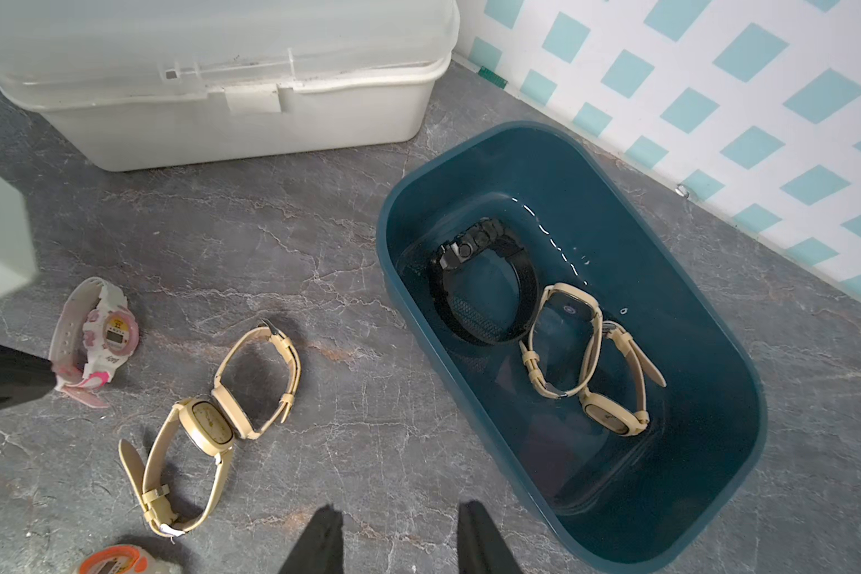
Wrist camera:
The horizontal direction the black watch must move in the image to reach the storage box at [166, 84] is left.
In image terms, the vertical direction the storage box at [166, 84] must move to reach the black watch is down.
